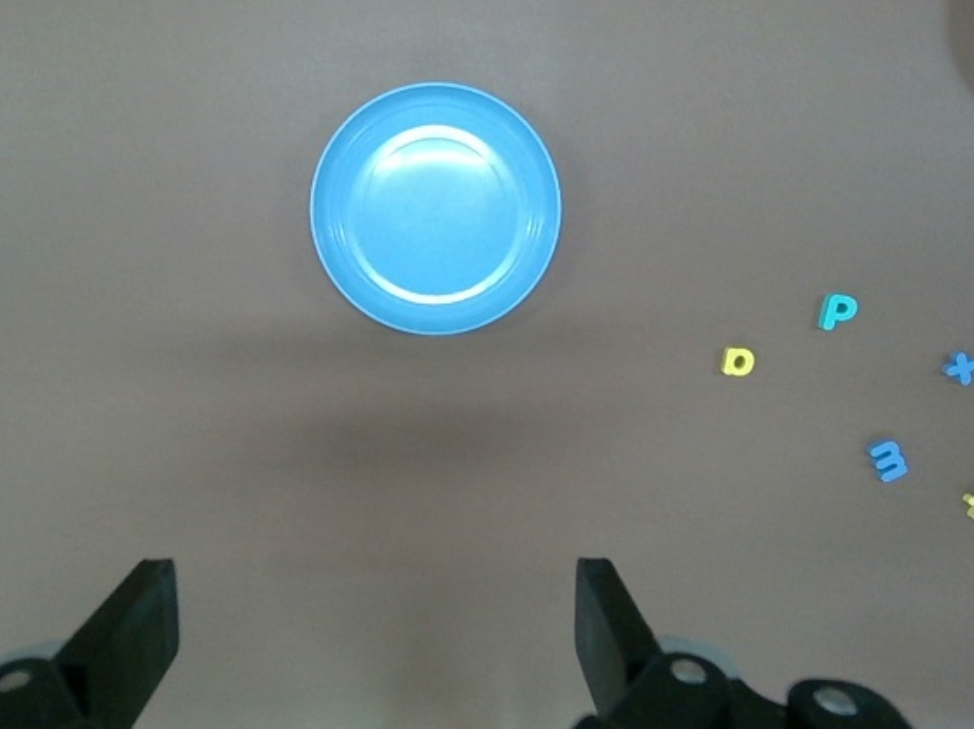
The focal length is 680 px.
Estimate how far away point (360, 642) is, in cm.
62.8
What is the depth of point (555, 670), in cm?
63.5
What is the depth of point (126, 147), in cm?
54.2
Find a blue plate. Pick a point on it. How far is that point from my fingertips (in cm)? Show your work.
Where the fingertips would meet: pixel (378, 573), depth ~ 16.4 cm
Blue plate: pixel (437, 206), depth ~ 55.1 cm
Ahead = object depth - fingertip depth = 55.1 - 16.4 = 38.7 cm
Right of the fingertips ~ 2.4 cm
Down from the fingertips ~ -15.3 cm
Straight-line distance = sqrt(ahead**2 + right**2 + down**2) = sqrt(38.7**2 + 2.4**2 + (-15.3)**2) = 41.7 cm
